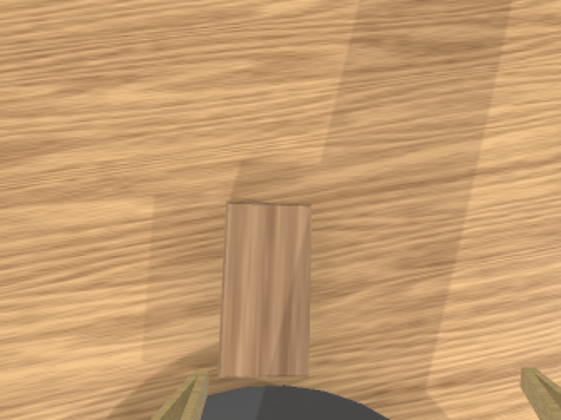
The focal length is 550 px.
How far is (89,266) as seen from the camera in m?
0.33

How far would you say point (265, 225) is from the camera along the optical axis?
1.018 feet

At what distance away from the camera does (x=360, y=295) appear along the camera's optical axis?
1.105ft

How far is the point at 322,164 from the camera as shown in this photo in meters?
0.34

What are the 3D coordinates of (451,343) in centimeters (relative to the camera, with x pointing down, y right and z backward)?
(8.0, 10.4, -33.7)

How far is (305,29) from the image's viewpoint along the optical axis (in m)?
0.35

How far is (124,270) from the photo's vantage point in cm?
33.0

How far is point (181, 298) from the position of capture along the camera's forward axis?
12.98 inches

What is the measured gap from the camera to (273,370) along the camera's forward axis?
0.30 metres
